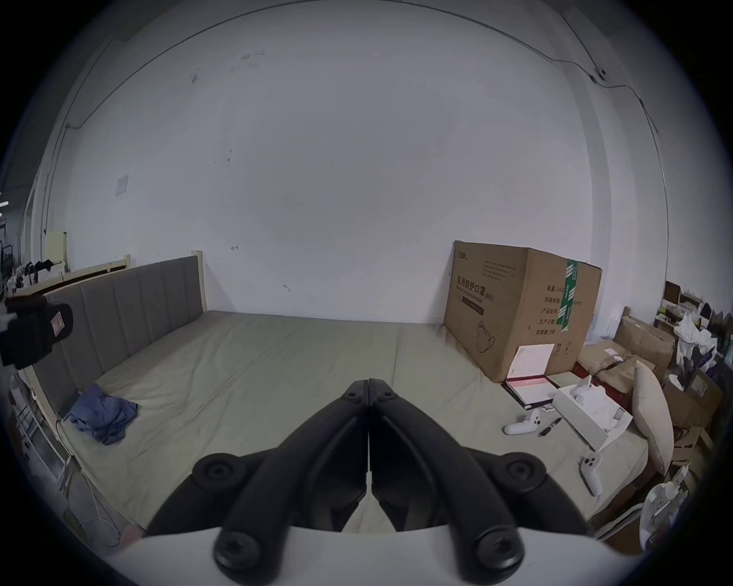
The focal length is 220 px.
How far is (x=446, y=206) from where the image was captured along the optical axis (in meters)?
1.078

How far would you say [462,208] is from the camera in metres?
1.079

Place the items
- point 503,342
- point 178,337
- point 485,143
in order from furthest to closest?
point 485,143 → point 178,337 → point 503,342

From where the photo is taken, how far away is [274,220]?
1066mm

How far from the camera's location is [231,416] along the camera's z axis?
1.436 ft

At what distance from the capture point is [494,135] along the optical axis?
3.121 feet

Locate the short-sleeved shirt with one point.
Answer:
[103,416]

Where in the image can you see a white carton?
[587, 411]

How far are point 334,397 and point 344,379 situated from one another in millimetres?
97

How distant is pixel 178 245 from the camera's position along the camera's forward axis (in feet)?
3.467

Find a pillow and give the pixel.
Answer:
[651,411]

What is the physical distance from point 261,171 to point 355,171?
527mm

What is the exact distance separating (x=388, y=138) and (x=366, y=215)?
1.504 ft

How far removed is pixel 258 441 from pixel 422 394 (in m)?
0.484

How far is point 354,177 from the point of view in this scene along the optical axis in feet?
3.373

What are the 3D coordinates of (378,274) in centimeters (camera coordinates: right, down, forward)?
(6.6, -10.4, 116.0)

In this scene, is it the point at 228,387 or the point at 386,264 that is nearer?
the point at 228,387

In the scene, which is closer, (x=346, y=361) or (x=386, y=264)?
(x=346, y=361)

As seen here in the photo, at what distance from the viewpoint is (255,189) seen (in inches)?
39.96

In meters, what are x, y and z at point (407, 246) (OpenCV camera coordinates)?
(0.222, -0.253, 1.130)
